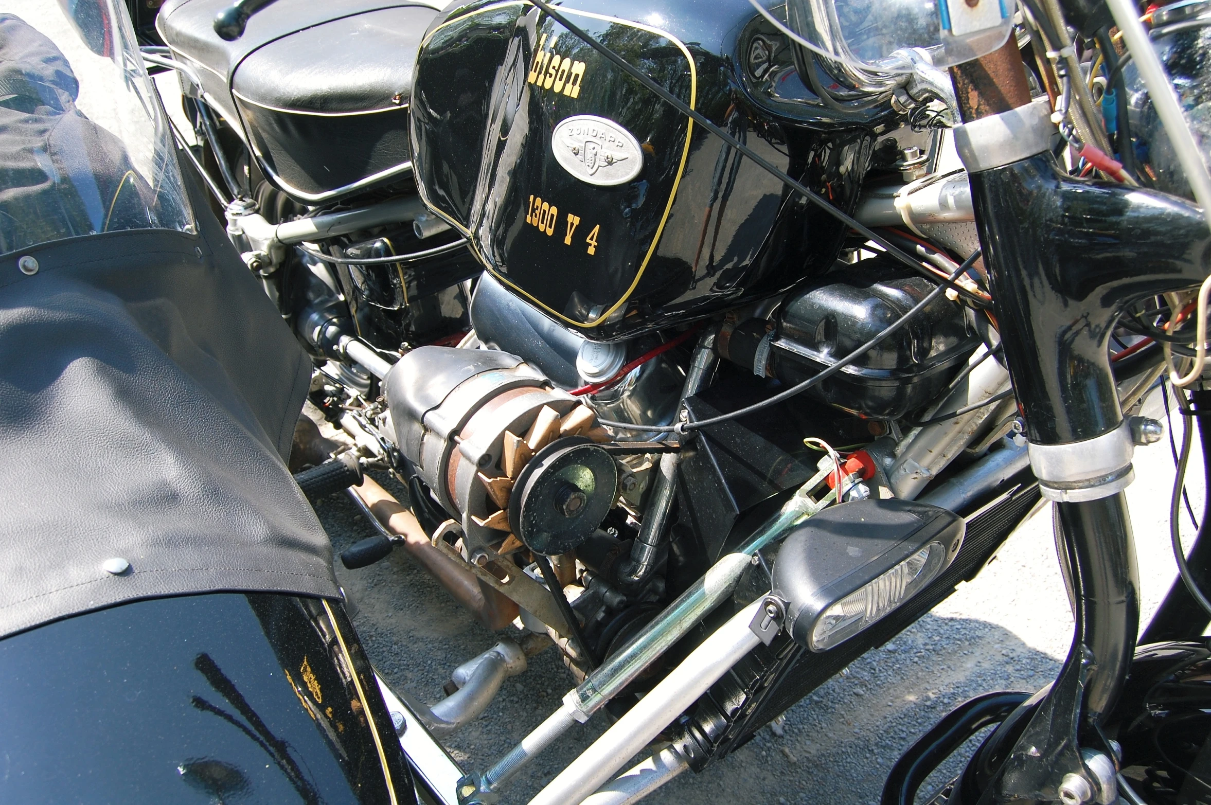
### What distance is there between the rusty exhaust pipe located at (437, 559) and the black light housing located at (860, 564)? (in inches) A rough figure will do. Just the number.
27

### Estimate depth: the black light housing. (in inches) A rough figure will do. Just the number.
41

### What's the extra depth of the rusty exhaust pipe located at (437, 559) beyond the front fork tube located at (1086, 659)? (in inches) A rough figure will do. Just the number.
22

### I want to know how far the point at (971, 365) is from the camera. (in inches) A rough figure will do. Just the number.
44

